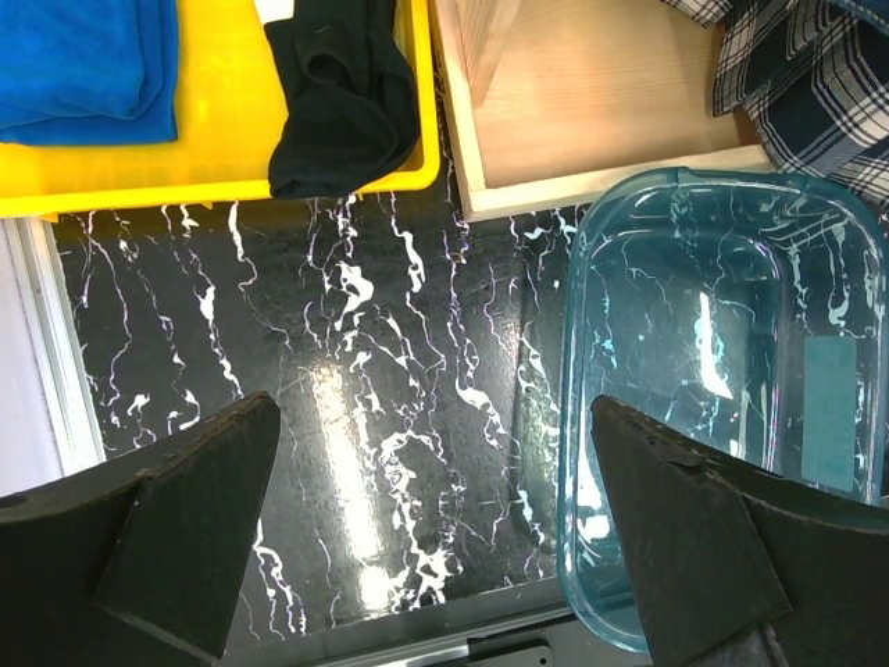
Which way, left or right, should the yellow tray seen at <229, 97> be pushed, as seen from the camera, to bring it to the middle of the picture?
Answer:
Right.
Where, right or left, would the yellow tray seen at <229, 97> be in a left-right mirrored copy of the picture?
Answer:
Right.
